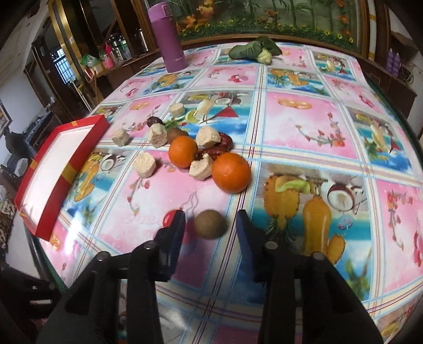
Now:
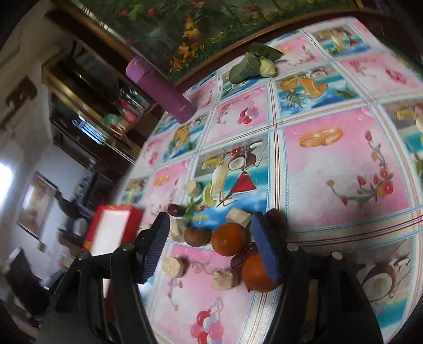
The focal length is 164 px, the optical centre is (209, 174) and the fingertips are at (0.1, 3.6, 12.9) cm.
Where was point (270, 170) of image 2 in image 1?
[251, 109]
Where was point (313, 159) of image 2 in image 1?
[286, 112]
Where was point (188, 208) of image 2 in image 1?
[167, 123]
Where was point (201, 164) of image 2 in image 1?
[187, 97]
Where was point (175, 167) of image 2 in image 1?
[157, 98]
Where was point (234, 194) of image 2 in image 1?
[218, 117]
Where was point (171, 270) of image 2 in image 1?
[143, 165]
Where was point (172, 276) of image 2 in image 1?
[140, 175]
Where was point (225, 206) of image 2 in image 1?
[208, 124]
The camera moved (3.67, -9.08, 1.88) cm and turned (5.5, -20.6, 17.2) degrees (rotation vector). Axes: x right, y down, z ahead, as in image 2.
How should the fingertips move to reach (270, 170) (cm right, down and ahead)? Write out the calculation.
Match in image 1: (251, 109)
Lens distortion: too large to triangulate
Estimated depth: about 17.0 cm
Right of the camera: about 6.7 cm
Down from the camera: about -0.5 cm
From the fingertips = (right, down, depth) - fingertips = (6.7, -0.5, 17.0) - (0.1, 3.6, 12.9) = (6.6, -4.1, 4.1) cm
Between the fingers? no
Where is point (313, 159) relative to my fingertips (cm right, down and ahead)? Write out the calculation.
Match in image 1: (286, 112)
Lens distortion: too large to triangulate
Estimated depth: about 14.0 cm
Right of the camera: about 10.4 cm
Down from the camera: about -1.5 cm
From the fingertips = (right, down, depth) - fingertips = (10.4, -1.5, 14.0) - (0.1, 3.6, 12.9) = (10.3, -5.1, 1.1) cm
Between the fingers? no
